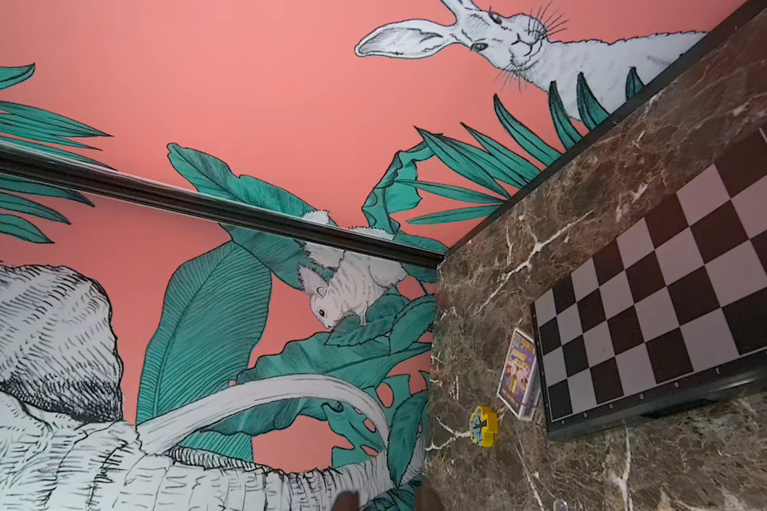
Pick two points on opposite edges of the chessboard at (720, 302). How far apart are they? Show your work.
True size: about 14.2 cm
Opposite edges: (689, 181), (742, 386)
Size in pixels = sqrt((742 - 689)^2 + (386 - 181)^2) = 212 px
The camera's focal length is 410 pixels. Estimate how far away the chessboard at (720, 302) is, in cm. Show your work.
Distance = focal length * true size / size in pixels = 410 * 14.2 / 212 = 27.5 cm
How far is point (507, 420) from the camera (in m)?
0.55
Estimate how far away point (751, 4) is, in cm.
34.2
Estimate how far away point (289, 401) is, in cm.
78.4
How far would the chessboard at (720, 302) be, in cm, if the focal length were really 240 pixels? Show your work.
Distance = focal length * true size / size in pixels = 240 * 14.2 / 212 = 16.1 cm
